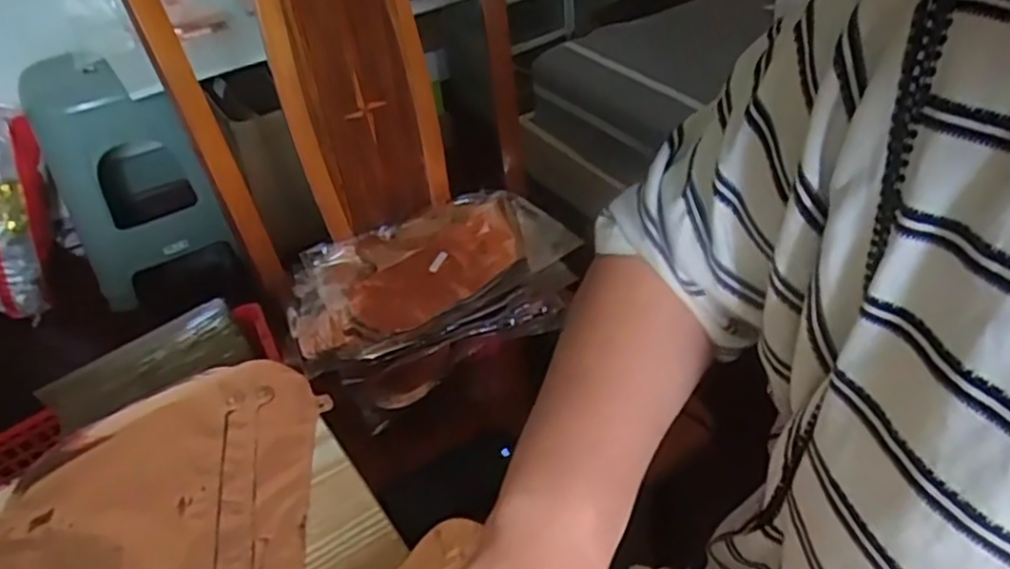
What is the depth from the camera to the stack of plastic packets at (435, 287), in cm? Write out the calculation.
Edge pixels: (291, 337), (580, 239)
Real size across the line of sight ≈ 37.9 cm
Apparent size = √((580 - 291)² + (337 - 239)²) = 305 px
Focal length ≈ 710 px
Distance from the camera = focal length · real size / apparent size = 710 · 37.9 / 305 = 88.2 cm
